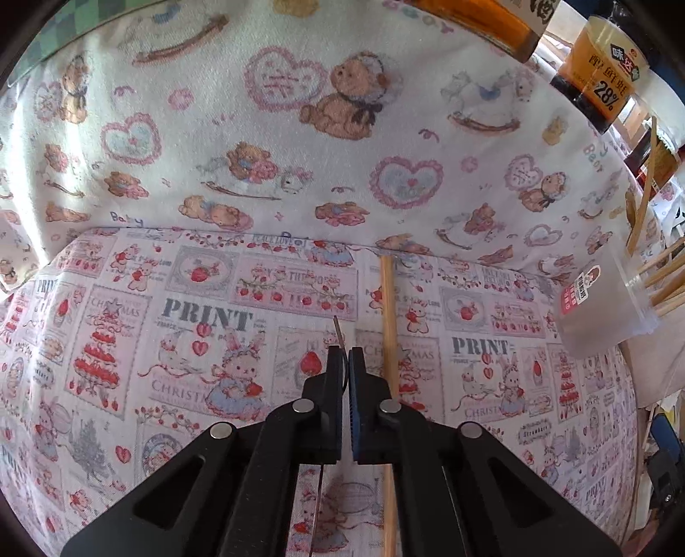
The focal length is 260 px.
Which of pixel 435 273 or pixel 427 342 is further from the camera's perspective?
pixel 435 273

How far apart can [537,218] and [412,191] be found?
10.1cm

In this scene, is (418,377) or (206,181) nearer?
(206,181)

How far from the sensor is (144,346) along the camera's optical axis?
111mm

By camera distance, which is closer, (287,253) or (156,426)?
(156,426)

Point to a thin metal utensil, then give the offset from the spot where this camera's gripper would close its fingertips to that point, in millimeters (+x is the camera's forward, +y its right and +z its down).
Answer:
[338, 330], offset (10, -1, -11)

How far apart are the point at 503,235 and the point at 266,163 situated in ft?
0.519

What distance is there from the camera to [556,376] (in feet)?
0.522

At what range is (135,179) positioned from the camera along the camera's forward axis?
0.100 m

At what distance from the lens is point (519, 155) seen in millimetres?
101

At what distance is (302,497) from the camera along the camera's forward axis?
0.308ft

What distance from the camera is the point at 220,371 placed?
0.117 meters

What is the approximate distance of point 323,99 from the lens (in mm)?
80

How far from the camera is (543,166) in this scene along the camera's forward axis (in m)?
0.104

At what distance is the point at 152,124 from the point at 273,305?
0.113 metres

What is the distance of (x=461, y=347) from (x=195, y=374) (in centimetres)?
15.7

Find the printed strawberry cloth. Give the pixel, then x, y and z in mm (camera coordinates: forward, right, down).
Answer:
(213,342), at (123, -66, 29)

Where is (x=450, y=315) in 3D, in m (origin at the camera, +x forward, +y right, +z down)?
(0.165, 0.073, 0.019)

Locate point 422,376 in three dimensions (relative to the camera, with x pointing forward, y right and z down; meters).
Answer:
(0.139, 0.047, 0.052)
